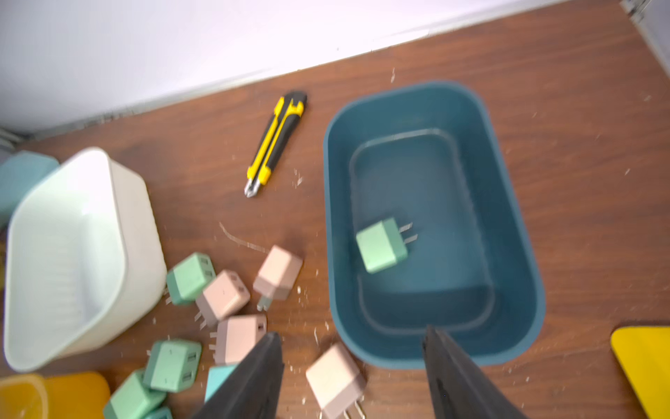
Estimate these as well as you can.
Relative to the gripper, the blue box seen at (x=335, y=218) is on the left.
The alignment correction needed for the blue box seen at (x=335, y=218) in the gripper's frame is 11 millimetres left and 25 millimetres down.
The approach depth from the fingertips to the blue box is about 148 millimetres.
